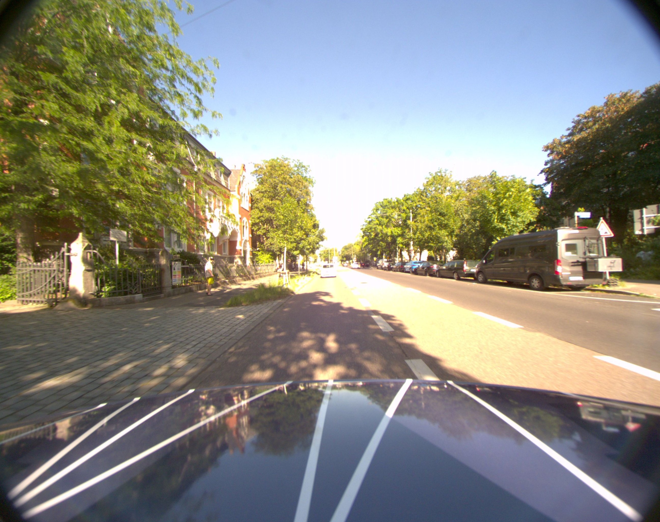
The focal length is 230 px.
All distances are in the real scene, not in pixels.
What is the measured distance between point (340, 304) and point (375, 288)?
14.3 feet

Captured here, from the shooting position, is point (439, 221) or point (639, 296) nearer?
point (639, 296)

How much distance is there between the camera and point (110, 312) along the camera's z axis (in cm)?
736

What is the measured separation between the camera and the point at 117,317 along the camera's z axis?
674cm

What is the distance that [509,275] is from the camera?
39.3 feet

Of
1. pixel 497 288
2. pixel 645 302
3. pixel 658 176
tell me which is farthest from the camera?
pixel 658 176

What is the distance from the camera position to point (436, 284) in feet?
43.4

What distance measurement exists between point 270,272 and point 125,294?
18697 millimetres

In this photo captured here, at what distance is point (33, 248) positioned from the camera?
29.4ft

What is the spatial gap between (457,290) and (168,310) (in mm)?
11787

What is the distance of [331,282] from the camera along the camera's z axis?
19.4m

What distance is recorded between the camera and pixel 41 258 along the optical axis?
398 inches

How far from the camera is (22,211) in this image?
7.53m

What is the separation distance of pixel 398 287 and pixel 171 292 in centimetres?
1069

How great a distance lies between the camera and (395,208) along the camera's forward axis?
144 ft

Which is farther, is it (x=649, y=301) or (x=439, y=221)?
(x=439, y=221)

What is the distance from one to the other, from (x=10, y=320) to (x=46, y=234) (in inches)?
221

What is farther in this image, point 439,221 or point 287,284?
point 439,221

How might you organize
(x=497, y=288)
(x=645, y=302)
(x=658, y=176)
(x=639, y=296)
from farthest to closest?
1. (x=658, y=176)
2. (x=497, y=288)
3. (x=639, y=296)
4. (x=645, y=302)

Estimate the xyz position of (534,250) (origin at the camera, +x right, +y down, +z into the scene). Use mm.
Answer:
(9313, -580, 10650)

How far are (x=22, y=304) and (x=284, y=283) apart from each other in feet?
31.7

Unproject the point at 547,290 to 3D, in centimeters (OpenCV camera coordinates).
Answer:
(949, 118, 1019)

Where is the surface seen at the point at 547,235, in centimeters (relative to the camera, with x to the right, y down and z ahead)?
(924, -122, 992)
